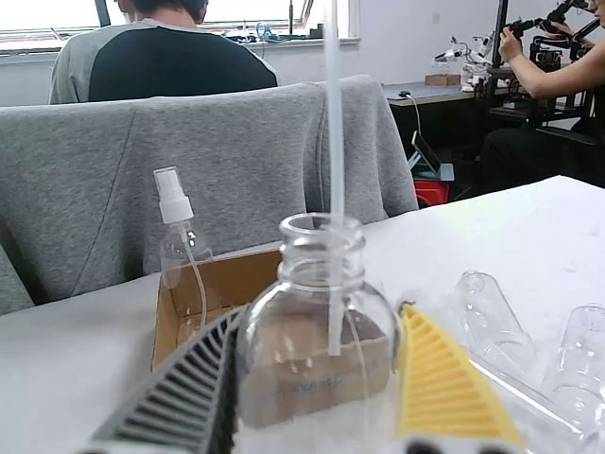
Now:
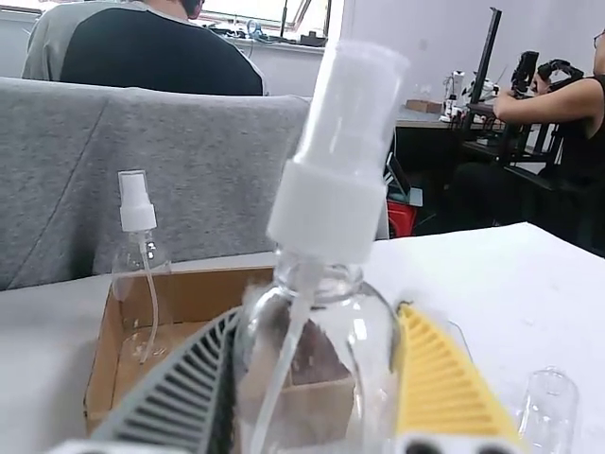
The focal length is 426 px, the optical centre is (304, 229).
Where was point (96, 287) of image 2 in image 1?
[148, 285]
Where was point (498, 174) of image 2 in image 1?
[531, 136]
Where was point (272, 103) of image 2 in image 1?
[285, 91]
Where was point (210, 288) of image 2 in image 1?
[250, 272]
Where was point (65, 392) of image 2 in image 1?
[134, 377]
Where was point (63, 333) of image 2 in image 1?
[125, 328]
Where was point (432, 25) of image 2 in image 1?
out of view
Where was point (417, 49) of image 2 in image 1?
[429, 23]
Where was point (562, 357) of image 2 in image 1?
[603, 294]
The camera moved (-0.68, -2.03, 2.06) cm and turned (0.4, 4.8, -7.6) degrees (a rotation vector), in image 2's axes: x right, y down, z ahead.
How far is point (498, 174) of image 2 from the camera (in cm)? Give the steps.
Match in image 1: (531, 136)
Lens distortion: small
Without the rotation = (531, 136) rotated by (-0.4, -4.8, 7.6) degrees = (496, 170)
Disparity in y = 170 − 174 = -4 px, too small to triangulate
Depth by eye ≈ 176.6 cm
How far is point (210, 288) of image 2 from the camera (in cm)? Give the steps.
Match in image 1: (250, 272)
Lens distortion: small
Without the rotation = (250, 272) rotated by (-0.4, -4.8, 7.6) degrees = (208, 266)
Disparity in y = 266 − 288 = -22 px
Pixels from centre = 266 − 229 = 37 px
Depth = (focal length × move down − pixels from centre × move ahead) / disparity = (426 × (-2.03) − 37 × 2.06) / (-22) = (-864.78 − 76.22) / (-22) = -941 / (-22) = 42.8 cm
